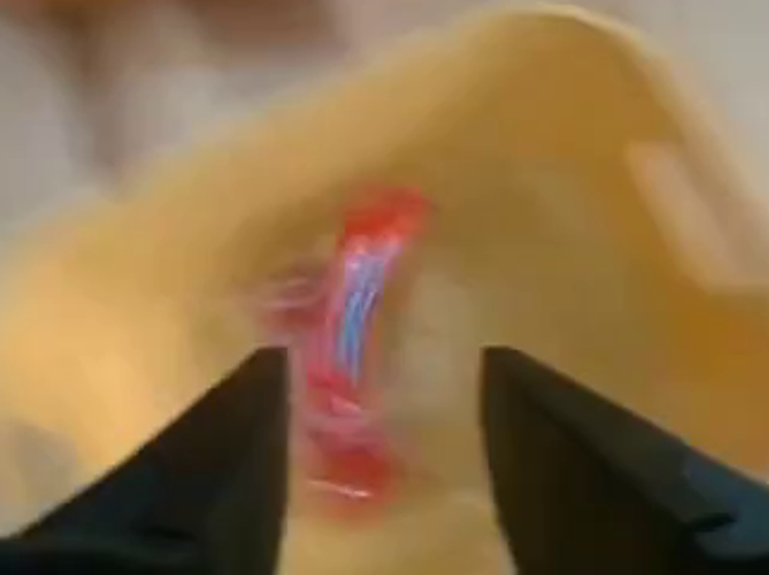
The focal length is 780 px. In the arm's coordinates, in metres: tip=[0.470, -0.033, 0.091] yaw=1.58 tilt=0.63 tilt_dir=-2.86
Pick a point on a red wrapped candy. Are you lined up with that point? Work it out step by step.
Red wrapped candy: at (353, 331)
Going straight down, the gripper lands at: (429, 404)
Gap right in the image ~ -0.019 m
Gap up in the image ~ 0.017 m
Image right, in the arm's axes = (cos(yaw), sin(yaw)) = (cos(1.58), sin(1.58)) = (-0.009, 1.000)
Image up, in the arm's axes = (-sin(yaw), cos(yaw)) = (-1.000, -0.009)
Move = gap right * image right + gap up * image up = -0.019 * (-0.009, 1.000) + 0.017 * (-1.000, -0.009) = (-0.017, -0.019) m
New position = tip + move = (0.470, -0.033) + (-0.017, -0.019) = (0.453, -0.052) m
Distance to move = sqrt((-0.017)**2 + (-0.019)**2) = 0.025 m
Lined up (within 0.02 m)? 0.025 >= 0.02, so no
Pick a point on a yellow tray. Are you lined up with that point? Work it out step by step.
Yellow tray: at (619, 80)
Going straight down, the gripper lands at: (429, 404)
Gap right in the image ~ 0.042 m
Gap up in the image ~ 0.062 m
Image right, in the arm's axes = (cos(yaw), sin(yaw)) = (cos(1.58), sin(1.58)) = (-0.009, 1.000)
Image up, in the arm's axes = (-sin(yaw), cos(yaw)) = (-1.000, -0.009)
Move = gap right * image right + gap up * image up = 0.042 * (-0.009, 1.000) + 0.062 * (-1.000, -0.009) = (-0.062, 0.041) m
New position = tip + move = (0.470, -0.033) + (-0.062, 0.041) = (0.408, 0.008) m
Distance to move = sqrt((-0.062)**2 + 0.041**2) = 0.074 m
Lined up (within 0.02 m)? 0.074 >= 0.02, so no
